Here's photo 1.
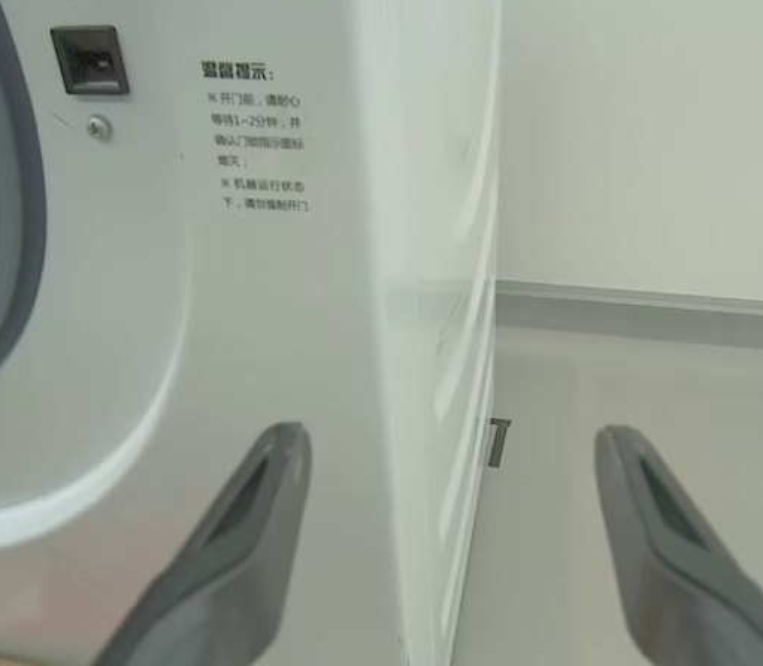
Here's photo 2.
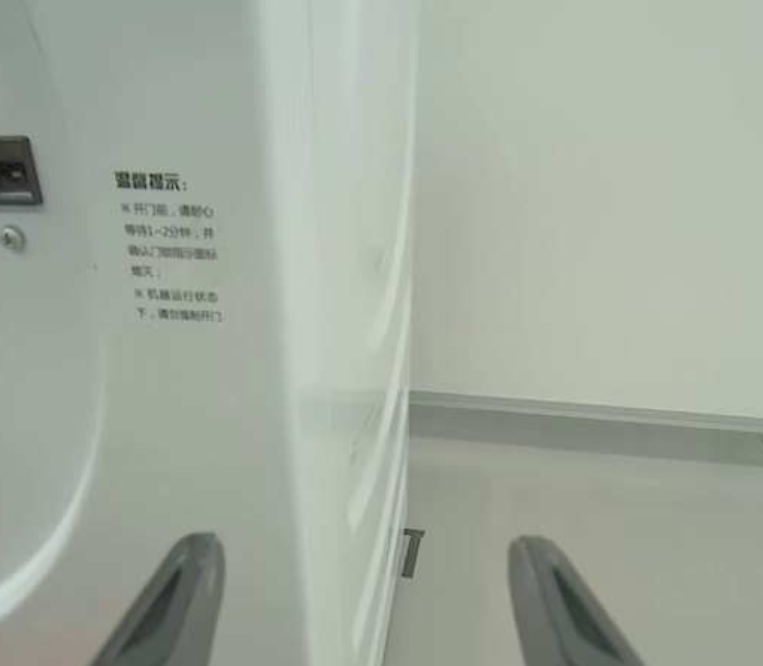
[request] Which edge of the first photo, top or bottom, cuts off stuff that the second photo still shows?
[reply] Top
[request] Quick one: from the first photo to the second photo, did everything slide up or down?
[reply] Down
